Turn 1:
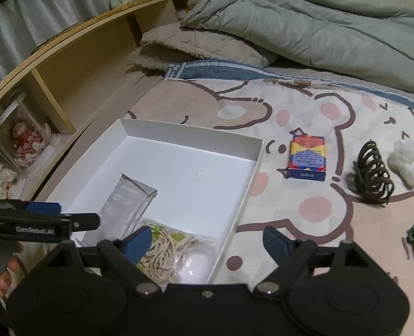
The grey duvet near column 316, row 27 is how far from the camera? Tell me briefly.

Somewhere near 474 mm.

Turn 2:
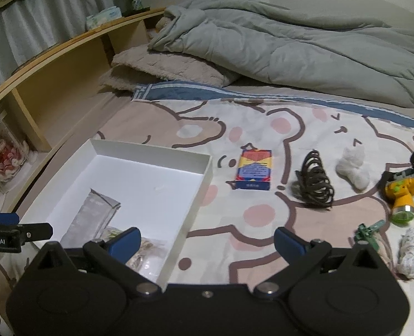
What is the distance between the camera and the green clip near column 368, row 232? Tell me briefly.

215 mm.

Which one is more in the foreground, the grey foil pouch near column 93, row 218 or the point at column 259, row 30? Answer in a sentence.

The grey foil pouch near column 93, row 218 is the nearer one.

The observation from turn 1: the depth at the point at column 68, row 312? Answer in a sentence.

That's 36 mm.

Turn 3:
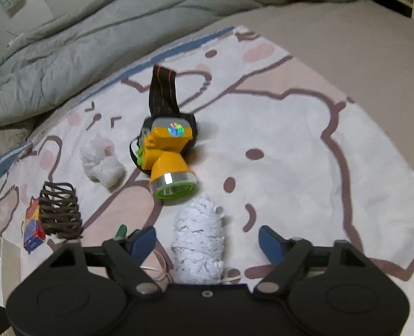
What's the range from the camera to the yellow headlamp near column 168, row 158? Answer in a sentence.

It's about 213 mm away.

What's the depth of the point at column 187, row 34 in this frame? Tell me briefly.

493 mm, roughly.

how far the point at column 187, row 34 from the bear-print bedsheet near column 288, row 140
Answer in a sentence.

It comes to 463 mm.

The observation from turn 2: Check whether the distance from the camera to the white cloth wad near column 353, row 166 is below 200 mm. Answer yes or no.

no

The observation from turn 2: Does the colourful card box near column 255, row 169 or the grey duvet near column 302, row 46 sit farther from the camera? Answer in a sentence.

The grey duvet is the more distant one.

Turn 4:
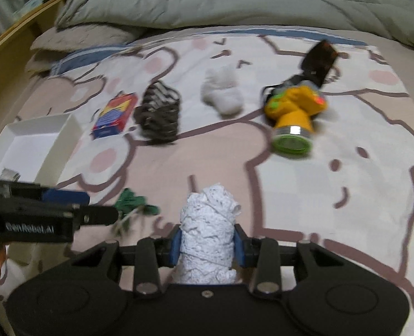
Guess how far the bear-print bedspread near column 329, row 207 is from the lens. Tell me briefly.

183 mm from the camera.

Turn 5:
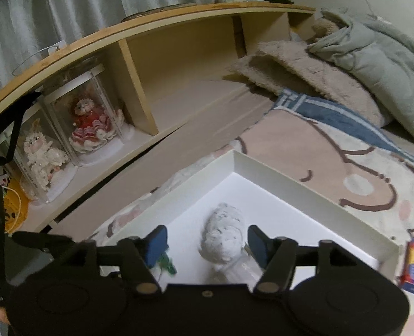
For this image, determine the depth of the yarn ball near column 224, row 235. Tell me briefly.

235 mm from the camera.

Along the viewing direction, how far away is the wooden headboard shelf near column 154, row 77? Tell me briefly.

Close to 677 mm.

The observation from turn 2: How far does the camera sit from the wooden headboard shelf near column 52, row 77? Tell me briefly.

Roughly 655 mm.

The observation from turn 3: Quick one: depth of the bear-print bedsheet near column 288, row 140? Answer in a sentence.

It's 223 mm away.

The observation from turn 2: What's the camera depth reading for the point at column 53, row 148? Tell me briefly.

Maybe 530 mm.

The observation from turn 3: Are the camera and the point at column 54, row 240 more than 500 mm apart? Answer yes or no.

no

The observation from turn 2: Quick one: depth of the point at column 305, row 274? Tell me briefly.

60 mm or so.

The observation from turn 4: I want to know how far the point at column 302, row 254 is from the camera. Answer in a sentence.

It's 74 mm away.

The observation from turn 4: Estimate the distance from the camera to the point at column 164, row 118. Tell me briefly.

Depth: 251 mm.

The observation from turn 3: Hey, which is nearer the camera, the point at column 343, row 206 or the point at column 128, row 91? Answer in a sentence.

The point at column 343, row 206 is closer to the camera.

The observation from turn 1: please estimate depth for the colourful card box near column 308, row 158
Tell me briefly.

Somewhere near 298 mm.

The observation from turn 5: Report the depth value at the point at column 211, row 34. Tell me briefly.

Estimated at 752 mm.

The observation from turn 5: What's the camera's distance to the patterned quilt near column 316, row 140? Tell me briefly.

Close to 397 mm.

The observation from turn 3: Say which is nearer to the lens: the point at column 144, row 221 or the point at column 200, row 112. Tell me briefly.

Looks like the point at column 144, row 221.

